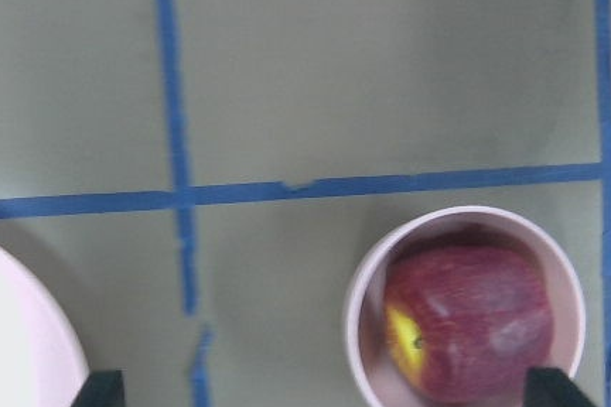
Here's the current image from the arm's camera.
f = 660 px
How wide does the apple measure?
A. 7.6 cm B. 16.4 cm
A
What depth does the camera see the apple at?
A. 16.3 cm B. 4.8 cm C. 30.1 cm D. 8.9 cm
C
